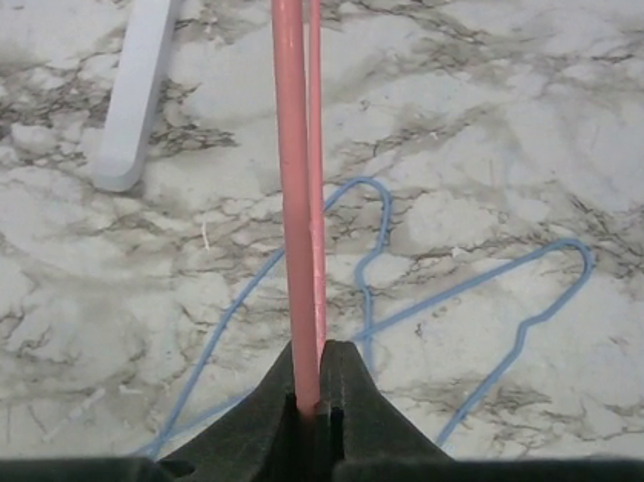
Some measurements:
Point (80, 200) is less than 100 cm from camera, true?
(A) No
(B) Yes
(B)
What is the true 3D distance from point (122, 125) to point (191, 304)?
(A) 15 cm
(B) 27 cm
(A)
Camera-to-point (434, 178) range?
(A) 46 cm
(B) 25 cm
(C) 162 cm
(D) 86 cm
(A)
